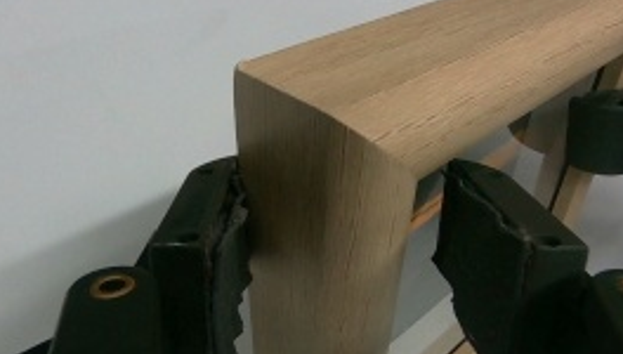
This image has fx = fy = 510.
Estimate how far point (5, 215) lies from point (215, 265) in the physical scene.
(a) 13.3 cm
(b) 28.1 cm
(a) 13.3 cm
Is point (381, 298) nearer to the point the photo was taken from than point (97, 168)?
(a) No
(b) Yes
(b) Yes
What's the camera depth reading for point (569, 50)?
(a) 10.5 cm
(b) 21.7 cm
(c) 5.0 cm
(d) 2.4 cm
(a) 10.5 cm
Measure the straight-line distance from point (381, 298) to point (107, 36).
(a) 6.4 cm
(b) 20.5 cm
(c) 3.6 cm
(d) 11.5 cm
(b) 20.5 cm
